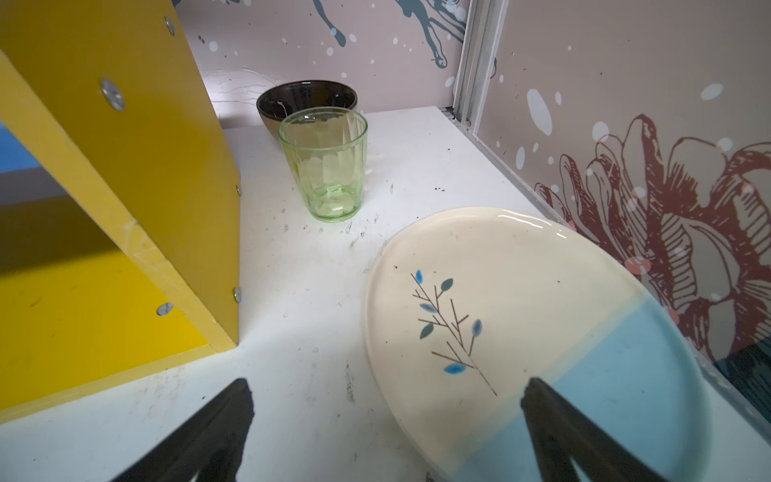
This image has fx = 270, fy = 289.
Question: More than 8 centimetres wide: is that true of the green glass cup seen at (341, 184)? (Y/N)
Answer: N

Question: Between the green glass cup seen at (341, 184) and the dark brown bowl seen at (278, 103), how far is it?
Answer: Looks like 17.5 centimetres.

